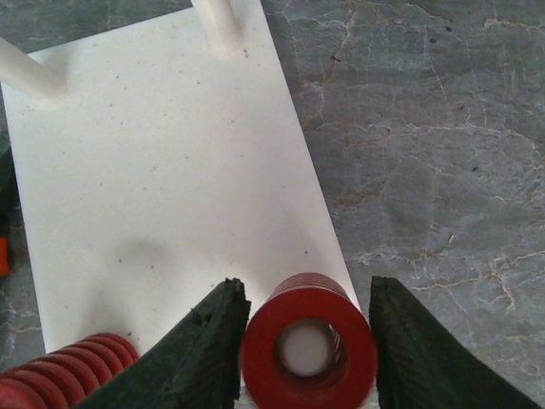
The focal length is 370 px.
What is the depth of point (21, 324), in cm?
15.8
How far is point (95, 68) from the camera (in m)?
0.165
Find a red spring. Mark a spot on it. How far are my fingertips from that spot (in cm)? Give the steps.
Where the fingertips would meet: pixel (313, 315), depth ≈ 9.5 cm
Red spring: pixel (309, 300), depth ≈ 7.9 cm
Ahead = object depth − fingertip depth = 7.9 − 9.5 = -1.6 cm
Right of the fingertips ≈ -0.1 cm
Down from the fingertips ≈ -0.9 cm
Straight-line distance = √(ahead² + right² + down²) = √((-1.6)² + (-0.1)² + (-0.9)²) = 1.8 cm
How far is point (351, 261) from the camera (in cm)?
16.0
